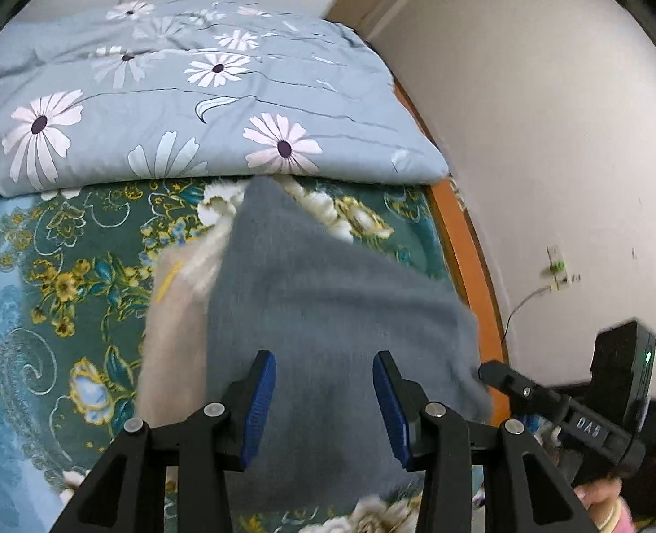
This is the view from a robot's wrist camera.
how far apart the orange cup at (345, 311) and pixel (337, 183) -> no orange cup in view
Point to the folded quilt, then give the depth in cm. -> (166, 105), 33.2 centimeters
